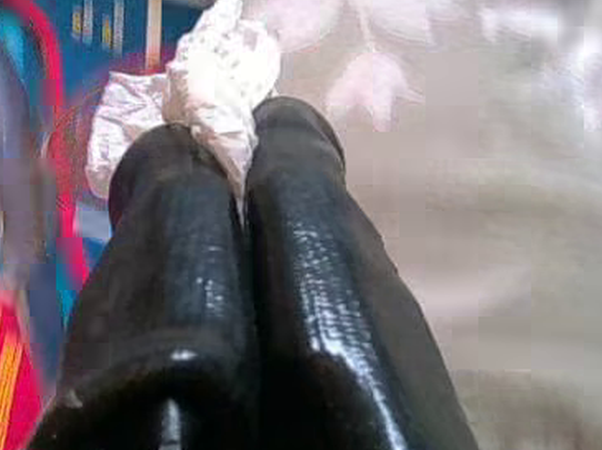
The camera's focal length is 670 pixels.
distance from camera to the spot at [536, 48] in millimetres? Digits only.
Answer:
215
What's the z-distance of the spot at [79, 66] from the camera in millimetres? Digits only.
Answer:
183
What's the range from the camera to the spot at [396, 159] in millimetres? Digits only.
Answer:
196
whats closer to the camera the spot at [122, 106] or the spot at [589, 208]
Answer:
spot at [122, 106]
Is the spot at [554, 178] at less than 400 mm from the camera?
Answer:
Yes
I need the actual distance from the spot at [589, 208] to the spot at [411, 2], not the on-screen one. (in millimetres) Digits only.
Answer:
84
